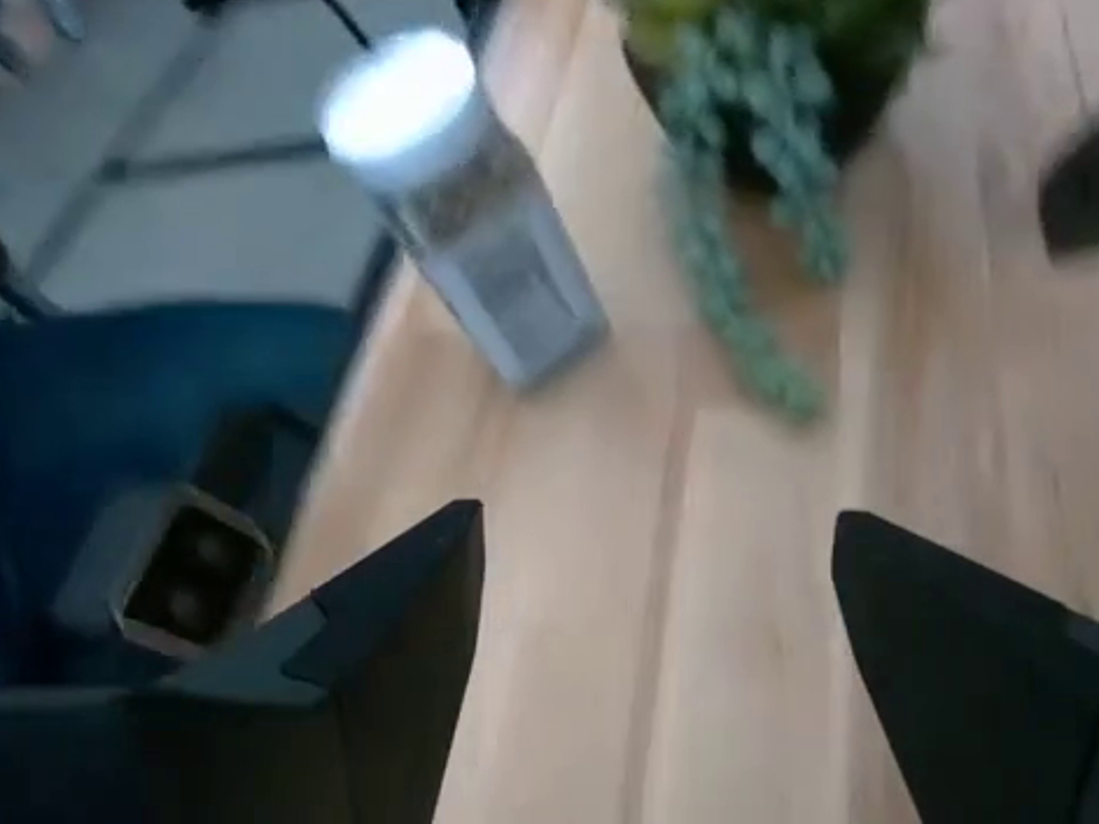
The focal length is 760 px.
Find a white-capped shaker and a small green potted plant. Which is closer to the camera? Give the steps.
White-capped shaker: pixel (456, 206), depth ~ 20.1 cm
Small green potted plant: pixel (764, 124), depth ~ 22.5 cm
Compare the depths: 20.1 < 22.5
Closer: white-capped shaker
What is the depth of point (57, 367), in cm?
61.2
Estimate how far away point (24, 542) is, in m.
0.59
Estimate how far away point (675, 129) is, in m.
0.25
